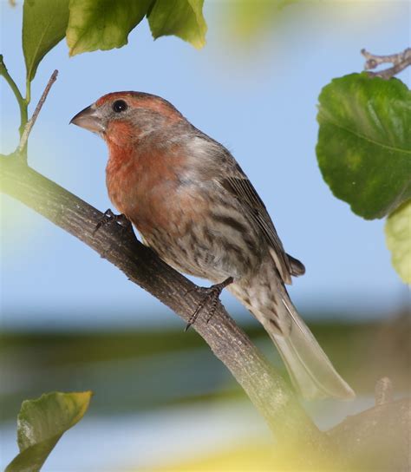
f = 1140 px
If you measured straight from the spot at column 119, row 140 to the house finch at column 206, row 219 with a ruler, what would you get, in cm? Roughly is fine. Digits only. 4
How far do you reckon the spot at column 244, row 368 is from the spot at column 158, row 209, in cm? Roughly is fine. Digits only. 8
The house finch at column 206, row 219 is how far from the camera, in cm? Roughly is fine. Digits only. 36
